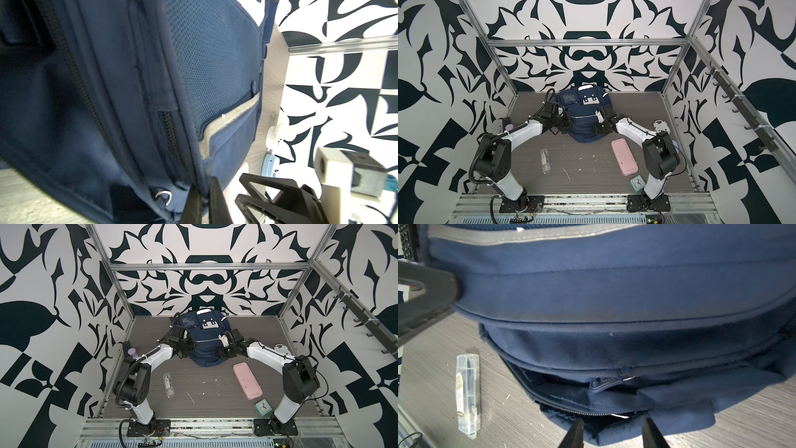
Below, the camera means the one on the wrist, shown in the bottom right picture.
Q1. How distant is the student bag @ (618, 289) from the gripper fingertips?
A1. ~73 millimetres

